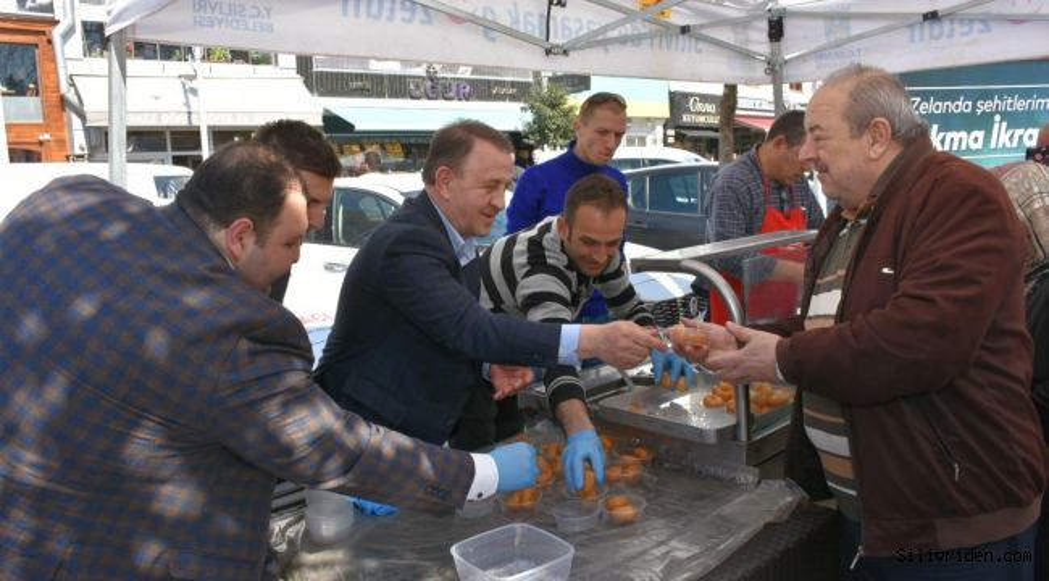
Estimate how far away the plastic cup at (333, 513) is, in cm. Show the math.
Opposite edges: (326, 491), (326, 544)
Physical span: about 12.6 cm
Span in the image = 544 - 491 = 53 px
Focal length: about 770 px
Distance from the camera = focal length * physical span / span in the image = 770 * 12.6 / 53 = 183.1 cm
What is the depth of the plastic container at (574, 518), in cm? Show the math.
Opposite edges: (552, 514), (601, 514)
Physical span: about 11.9 cm
Span in the image = 601 - 552 = 49 px
Distance from the camera = focal length * physical span / span in the image = 770 * 11.9 / 49 = 187.0 cm
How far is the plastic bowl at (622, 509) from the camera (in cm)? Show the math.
Opposite edges: (603, 505), (645, 505)
Physical span: about 10.3 cm
Span in the image = 645 - 603 = 42 px
Distance from the camera = focal length * physical span / span in the image = 770 * 10.3 / 42 = 188.8 cm
